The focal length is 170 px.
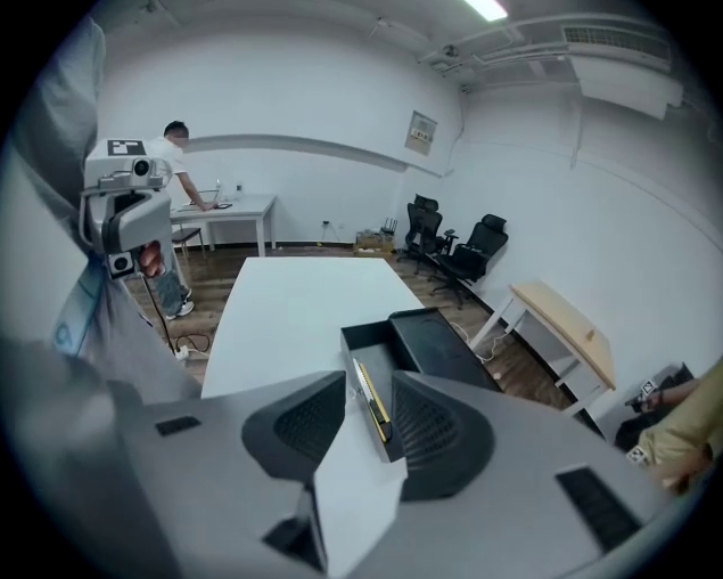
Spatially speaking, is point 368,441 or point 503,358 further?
point 503,358

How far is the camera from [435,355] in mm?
286

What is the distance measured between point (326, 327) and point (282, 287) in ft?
0.637

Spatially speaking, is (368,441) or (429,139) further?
(429,139)

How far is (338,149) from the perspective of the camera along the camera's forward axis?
1727mm

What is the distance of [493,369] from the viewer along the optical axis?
122.2cm

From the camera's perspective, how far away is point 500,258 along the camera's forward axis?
1.657 m

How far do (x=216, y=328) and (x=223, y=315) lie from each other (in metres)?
1.038

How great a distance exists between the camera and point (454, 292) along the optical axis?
203.0 cm

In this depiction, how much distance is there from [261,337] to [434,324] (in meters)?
0.373

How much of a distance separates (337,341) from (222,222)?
2397 millimetres

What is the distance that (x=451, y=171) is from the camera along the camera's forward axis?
6.858ft

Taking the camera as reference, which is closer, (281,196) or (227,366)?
(227,366)

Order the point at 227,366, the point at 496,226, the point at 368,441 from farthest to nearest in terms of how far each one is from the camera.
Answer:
1. the point at 496,226
2. the point at 227,366
3. the point at 368,441

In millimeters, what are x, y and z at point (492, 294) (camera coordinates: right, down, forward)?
(1598, 72, 1801)

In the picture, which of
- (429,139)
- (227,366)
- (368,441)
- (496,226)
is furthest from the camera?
(429,139)

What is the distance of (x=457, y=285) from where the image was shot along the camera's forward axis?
2167 millimetres

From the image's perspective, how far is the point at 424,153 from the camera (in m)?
1.939

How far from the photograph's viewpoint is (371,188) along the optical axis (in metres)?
2.158

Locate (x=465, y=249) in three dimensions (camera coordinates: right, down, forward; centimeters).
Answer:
(116.1, -44.8, 172.1)

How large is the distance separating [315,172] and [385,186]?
970 millimetres

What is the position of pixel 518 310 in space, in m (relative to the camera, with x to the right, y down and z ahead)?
(1.752, 0.249, 1.515)

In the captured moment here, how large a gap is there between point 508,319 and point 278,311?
2304 mm
